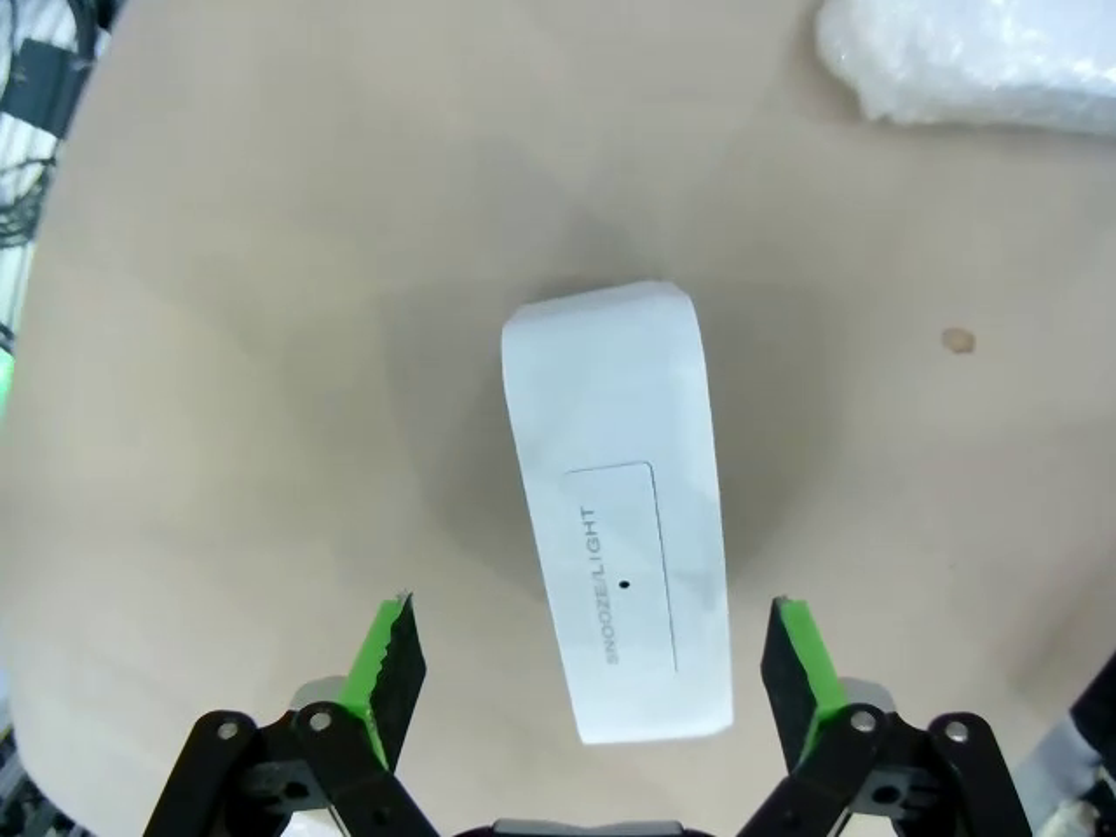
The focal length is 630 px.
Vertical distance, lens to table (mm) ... 209
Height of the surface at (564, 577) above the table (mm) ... 71
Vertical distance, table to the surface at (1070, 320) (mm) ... 0
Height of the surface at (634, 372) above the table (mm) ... 71
